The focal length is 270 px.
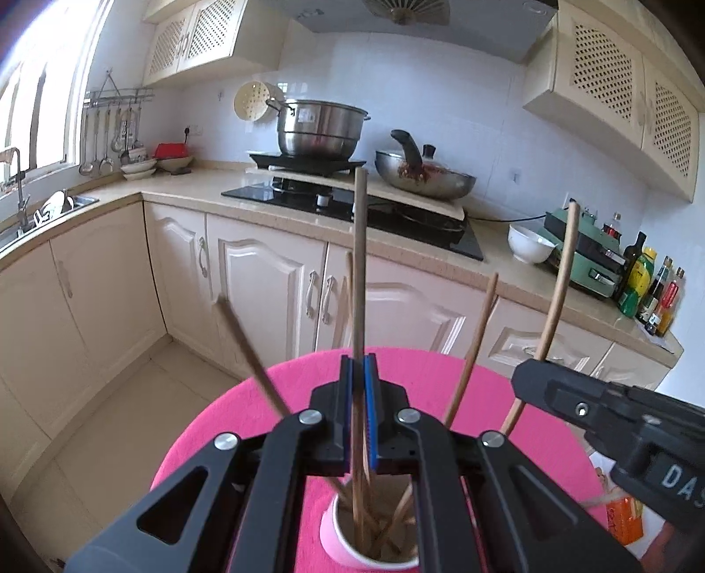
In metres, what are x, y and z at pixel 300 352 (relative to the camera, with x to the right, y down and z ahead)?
(-0.167, 0.174, 0.806)

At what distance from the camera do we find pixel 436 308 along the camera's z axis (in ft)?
1.939

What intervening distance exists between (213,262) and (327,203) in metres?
0.399

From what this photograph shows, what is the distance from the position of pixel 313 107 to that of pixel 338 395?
782mm

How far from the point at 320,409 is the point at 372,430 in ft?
0.067

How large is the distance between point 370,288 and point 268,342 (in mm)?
423

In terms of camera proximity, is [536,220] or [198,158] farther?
[198,158]

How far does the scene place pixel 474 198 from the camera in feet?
3.052

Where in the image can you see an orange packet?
[624,522]

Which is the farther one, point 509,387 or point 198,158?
point 198,158

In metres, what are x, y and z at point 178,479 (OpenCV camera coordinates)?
(-0.045, 0.047, 0.046)

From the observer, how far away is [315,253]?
0.623 m

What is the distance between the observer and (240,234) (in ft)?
2.196

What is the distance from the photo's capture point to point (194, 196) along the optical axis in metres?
0.682

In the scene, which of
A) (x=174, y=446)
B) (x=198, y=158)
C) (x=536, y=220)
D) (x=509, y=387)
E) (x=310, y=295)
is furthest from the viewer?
(x=198, y=158)

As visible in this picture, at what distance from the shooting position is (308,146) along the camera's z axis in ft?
2.300

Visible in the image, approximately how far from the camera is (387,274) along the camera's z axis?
0.589 meters

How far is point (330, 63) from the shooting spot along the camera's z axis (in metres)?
0.826

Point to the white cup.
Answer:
[339, 540]
